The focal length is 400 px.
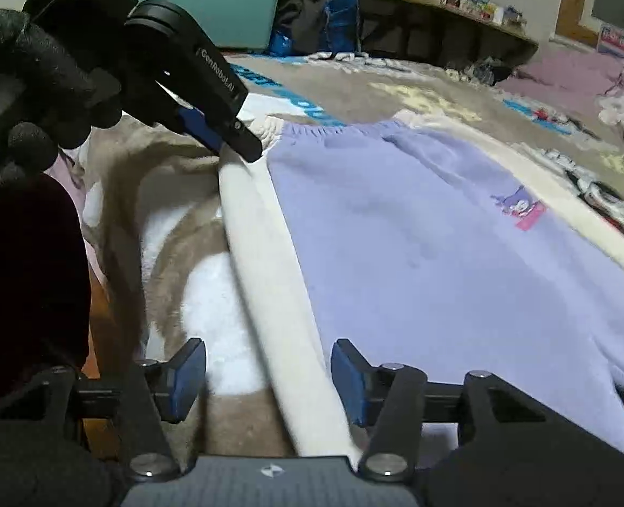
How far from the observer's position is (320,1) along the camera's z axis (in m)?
1.098

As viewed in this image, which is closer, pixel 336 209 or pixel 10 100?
pixel 10 100

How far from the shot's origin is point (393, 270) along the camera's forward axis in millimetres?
210

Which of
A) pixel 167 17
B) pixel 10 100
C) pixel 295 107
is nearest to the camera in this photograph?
pixel 10 100

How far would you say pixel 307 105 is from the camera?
1.345 feet

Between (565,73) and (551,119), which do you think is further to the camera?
(565,73)

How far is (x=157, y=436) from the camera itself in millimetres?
62

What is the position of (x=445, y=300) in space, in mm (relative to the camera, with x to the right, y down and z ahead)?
(70, 24, 200)

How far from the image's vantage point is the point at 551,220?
0.913 ft

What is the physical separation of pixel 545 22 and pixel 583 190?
65.28 inches

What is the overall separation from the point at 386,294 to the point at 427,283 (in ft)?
0.086

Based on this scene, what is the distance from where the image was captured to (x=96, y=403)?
3.10 inches

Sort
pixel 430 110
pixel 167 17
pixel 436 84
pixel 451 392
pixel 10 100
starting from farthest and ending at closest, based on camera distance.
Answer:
1. pixel 436 84
2. pixel 430 110
3. pixel 167 17
4. pixel 10 100
5. pixel 451 392

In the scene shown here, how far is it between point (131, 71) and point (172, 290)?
12.7cm

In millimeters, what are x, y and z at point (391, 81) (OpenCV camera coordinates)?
(140, -290, 630)

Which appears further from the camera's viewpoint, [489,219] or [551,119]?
[551,119]

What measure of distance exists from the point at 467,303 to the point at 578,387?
78 mm

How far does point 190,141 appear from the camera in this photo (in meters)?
0.305

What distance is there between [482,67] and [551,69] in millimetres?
328

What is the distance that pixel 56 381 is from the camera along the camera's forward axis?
0.073m

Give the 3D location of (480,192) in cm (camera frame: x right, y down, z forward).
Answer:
(13.2, -4.6, 29.0)

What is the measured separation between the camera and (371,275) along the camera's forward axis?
0.205m

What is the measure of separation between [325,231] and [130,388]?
159 mm
